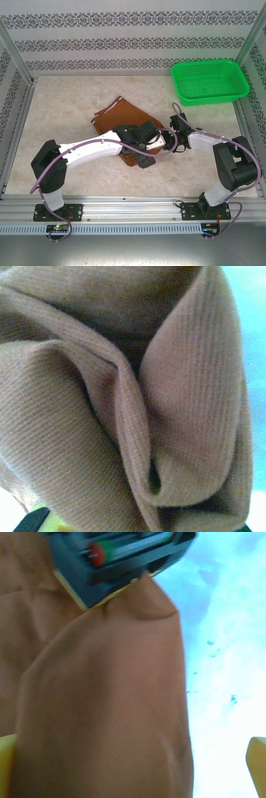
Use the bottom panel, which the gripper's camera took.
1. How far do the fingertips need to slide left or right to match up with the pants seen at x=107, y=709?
Roughly 18 mm to the left.
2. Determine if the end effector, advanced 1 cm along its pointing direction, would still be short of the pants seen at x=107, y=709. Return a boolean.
true
